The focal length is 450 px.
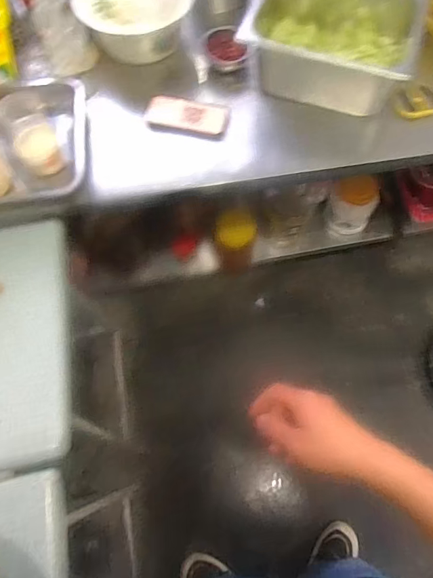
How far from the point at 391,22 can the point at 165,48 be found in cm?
48.3

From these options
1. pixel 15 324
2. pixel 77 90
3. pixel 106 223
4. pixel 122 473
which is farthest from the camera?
pixel 122 473

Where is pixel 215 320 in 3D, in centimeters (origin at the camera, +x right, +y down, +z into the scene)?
(0.0, 9.8, 147.1)

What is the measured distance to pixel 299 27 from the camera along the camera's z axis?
904 millimetres

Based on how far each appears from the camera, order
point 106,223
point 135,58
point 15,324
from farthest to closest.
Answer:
point 106,223 > point 135,58 > point 15,324

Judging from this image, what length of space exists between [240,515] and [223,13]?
51.77 inches

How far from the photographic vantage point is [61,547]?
0.658 m

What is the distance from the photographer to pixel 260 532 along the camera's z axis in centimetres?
125.1

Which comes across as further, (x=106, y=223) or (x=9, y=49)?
(x=106, y=223)

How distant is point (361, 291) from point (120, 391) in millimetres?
799

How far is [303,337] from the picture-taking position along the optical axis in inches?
57.87

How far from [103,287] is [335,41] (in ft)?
2.927

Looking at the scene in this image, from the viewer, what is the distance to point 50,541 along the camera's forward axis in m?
0.653

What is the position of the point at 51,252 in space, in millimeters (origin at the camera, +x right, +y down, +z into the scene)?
(-289, -66, 807)

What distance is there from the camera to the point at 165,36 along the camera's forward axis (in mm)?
929

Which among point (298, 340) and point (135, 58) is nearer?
point (135, 58)

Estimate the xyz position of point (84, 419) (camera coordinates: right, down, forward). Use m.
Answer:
(-0.347, 0.340, 1.249)

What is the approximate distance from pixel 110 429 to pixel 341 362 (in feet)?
2.348

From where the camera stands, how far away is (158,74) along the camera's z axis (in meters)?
0.961

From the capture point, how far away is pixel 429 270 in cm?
146.2

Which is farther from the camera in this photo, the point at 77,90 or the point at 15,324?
the point at 77,90

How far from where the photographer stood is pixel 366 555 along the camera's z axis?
1.217m

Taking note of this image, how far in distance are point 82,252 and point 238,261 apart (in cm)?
47.1
